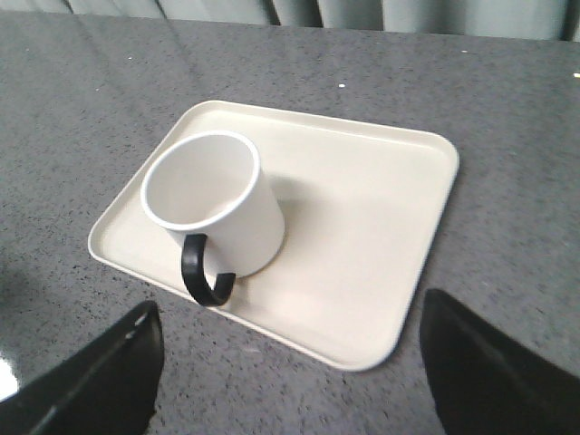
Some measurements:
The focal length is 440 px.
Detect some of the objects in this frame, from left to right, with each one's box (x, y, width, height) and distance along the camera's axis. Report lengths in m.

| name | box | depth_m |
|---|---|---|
| cream rectangular tray | [88, 101, 371, 270] | 0.380 |
| white mug | [140, 130, 145, 175] | 0.386 |

